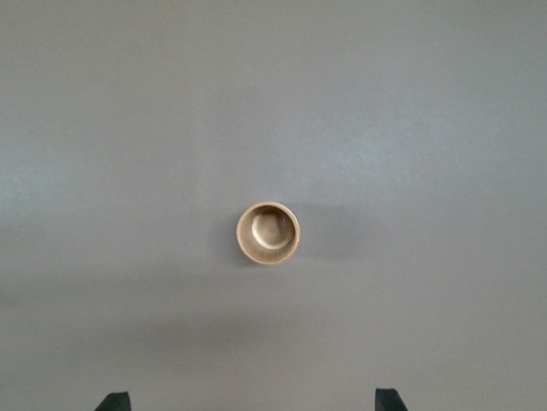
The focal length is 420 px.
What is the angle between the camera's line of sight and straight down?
3°
